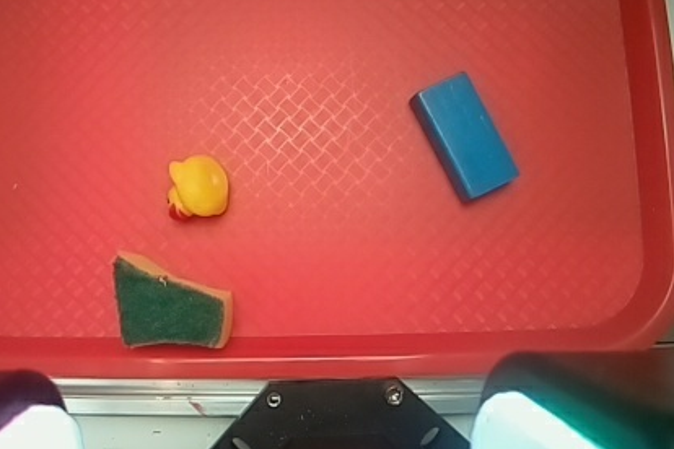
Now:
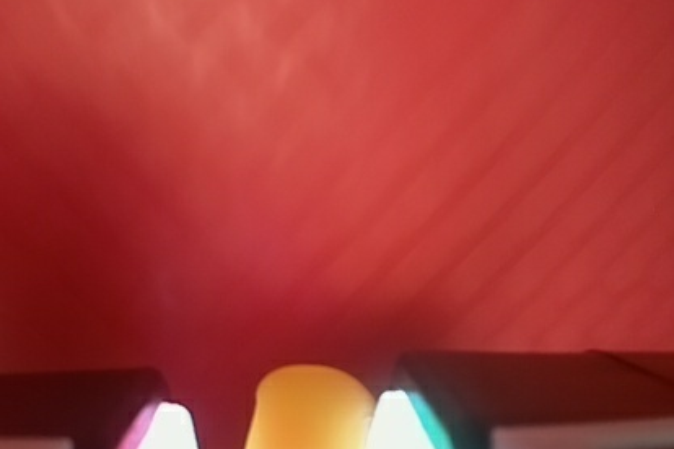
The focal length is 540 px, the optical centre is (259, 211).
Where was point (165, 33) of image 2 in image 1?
[193, 88]
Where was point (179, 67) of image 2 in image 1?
[197, 97]
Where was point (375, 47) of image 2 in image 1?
[254, 88]
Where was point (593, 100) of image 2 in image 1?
[337, 99]
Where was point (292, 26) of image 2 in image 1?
[228, 84]
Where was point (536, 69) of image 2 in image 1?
[312, 91]
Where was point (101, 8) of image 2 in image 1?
[177, 83]
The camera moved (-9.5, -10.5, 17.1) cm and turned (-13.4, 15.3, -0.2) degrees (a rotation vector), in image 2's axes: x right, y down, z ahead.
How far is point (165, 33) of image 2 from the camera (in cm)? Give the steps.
In image 1: (193, 88)
Lens distortion: small
Corrected for the turn = (193, 88) rotated by (13.4, -15.3, 0.2) degrees = (24, -72)
Shift in x = 24 - 165 = -141 px
Pixels from centre = 24 - 259 = -235 px
Depth = (focal length · move right - pixels from centre · move ahead) / shift = (540 · (-9.5) - (-235) · 17.1) / (-141) = (-5130 - (-4018.5)) / (-141) = -1111.5 / (-141) = 7.9 cm
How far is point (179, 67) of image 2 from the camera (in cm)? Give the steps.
In image 1: (197, 97)
Lens distortion: small
Corrected for the turn = (197, 97) rotated by (13.4, -15.3, 0.2) degrees = (30, -60)
Shift in x = 30 - 179 = -149 px
Pixels from centre = 30 - 259 = -229 px
Depth = (focal length · move right - pixels from centre · move ahead) / shift = (540 · (-9.5) - (-229) · 17.1) / (-149) = (-5130 - (-3915.9)) / (-149) = -1214.1 / (-149) = 8.1 cm
